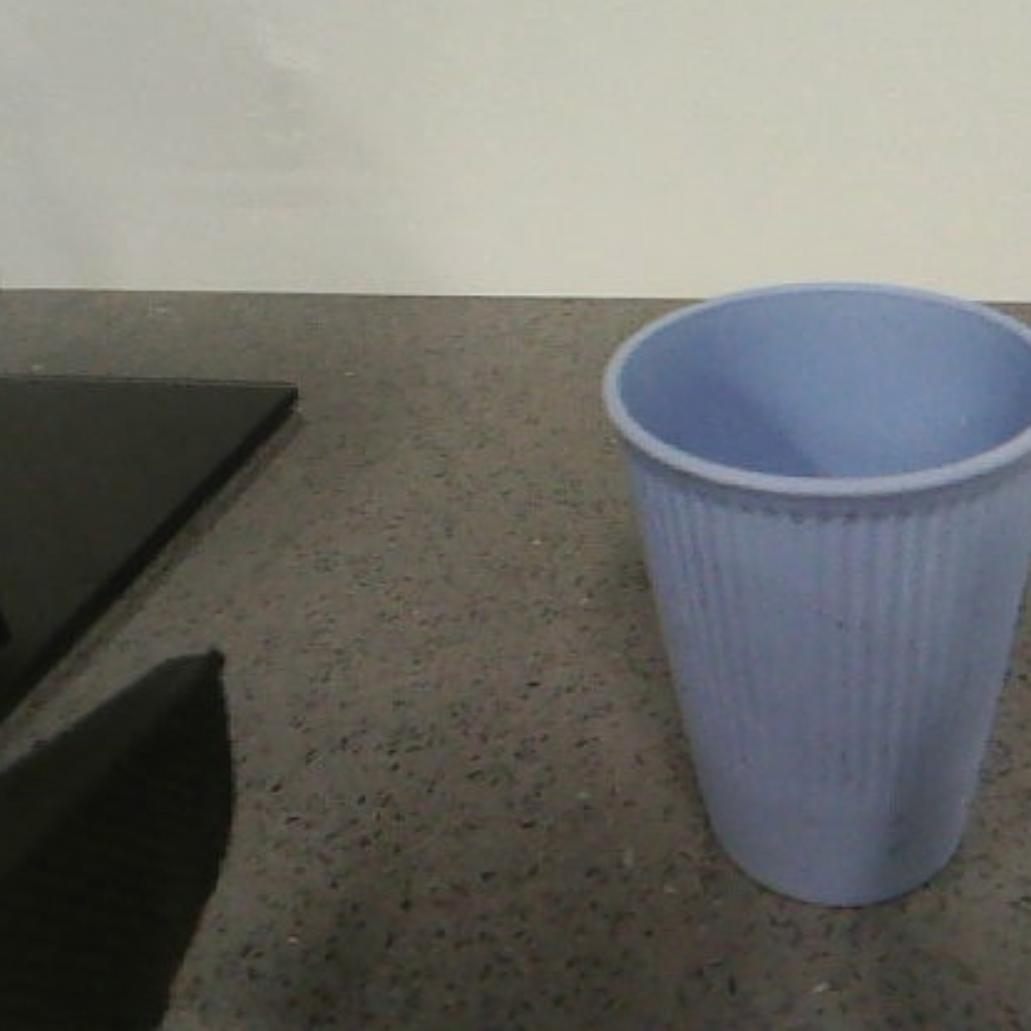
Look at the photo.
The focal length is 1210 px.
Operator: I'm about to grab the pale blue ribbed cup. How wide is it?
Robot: 6.8 centimetres.
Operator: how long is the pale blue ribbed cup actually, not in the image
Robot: 11.8 centimetres.
